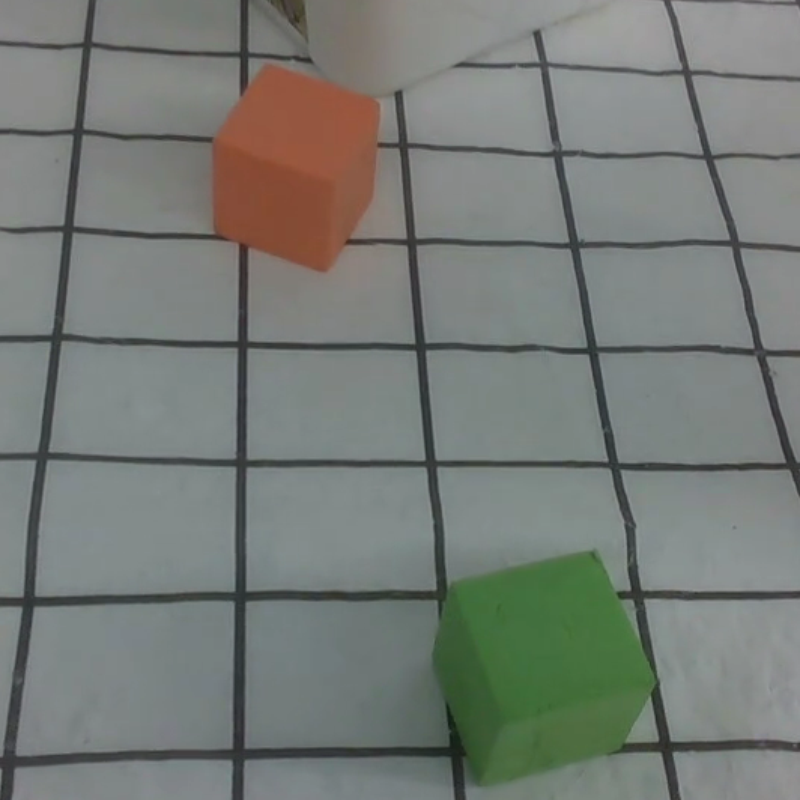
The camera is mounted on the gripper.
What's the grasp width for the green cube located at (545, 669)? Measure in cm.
4.5 cm.
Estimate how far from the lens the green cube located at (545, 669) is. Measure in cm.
28.0 cm.
